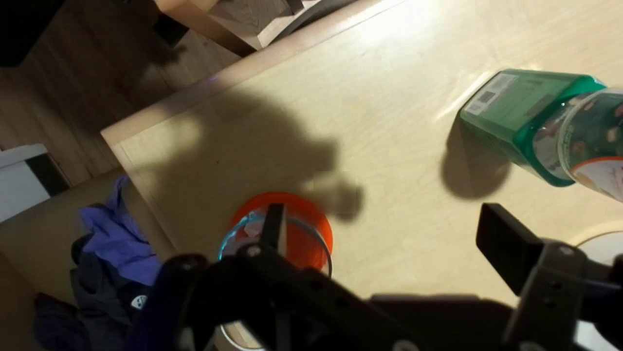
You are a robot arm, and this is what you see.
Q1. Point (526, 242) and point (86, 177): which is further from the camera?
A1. Looks like point (86, 177).

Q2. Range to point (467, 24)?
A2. I'd estimate 440mm.

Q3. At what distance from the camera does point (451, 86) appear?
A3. About 463mm from the camera.

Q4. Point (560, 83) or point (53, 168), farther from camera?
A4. Farther: point (53, 168)

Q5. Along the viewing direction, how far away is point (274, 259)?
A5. Its depth is about 111mm.

